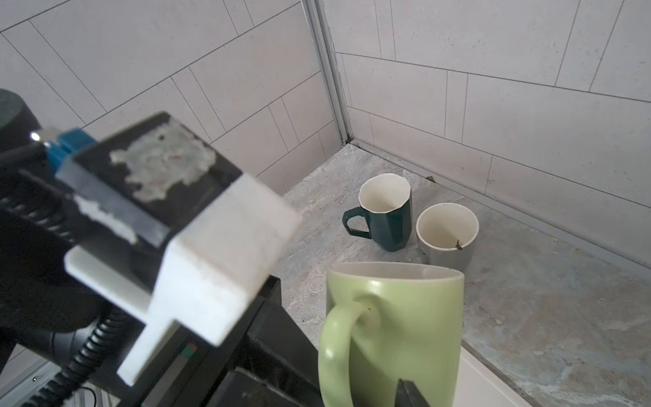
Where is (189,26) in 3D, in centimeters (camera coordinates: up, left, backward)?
(29.0, 24.1, -54.6)

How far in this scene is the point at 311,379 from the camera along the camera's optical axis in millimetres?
117

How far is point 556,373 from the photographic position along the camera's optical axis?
323mm

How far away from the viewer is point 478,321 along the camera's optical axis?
0.388 m

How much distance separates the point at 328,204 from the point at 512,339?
409mm

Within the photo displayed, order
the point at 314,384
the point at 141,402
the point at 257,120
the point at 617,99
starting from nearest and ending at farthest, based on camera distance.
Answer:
the point at 141,402 < the point at 314,384 < the point at 617,99 < the point at 257,120

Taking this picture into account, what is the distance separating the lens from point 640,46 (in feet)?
1.009

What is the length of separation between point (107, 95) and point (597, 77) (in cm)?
70.7

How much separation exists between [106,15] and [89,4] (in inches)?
0.80

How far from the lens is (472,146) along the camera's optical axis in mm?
531

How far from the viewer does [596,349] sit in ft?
1.076

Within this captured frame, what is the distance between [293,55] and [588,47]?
519 millimetres

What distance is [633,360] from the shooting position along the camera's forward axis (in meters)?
0.312

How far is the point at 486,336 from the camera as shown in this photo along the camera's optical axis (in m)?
0.373

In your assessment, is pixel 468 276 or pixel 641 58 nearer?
pixel 641 58

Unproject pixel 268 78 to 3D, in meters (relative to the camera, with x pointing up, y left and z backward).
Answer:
(0.251, 0.125, -0.660)

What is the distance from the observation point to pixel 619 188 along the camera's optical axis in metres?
0.378

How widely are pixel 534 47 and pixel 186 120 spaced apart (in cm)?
58.6

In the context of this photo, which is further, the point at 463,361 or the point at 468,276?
the point at 468,276

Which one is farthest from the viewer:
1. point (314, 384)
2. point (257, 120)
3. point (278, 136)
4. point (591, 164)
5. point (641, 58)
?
point (278, 136)

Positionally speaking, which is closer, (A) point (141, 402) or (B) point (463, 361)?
(A) point (141, 402)

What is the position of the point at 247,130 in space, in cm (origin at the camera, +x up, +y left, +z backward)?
(15.0, 17.8, -67.3)

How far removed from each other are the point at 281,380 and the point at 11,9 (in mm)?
593
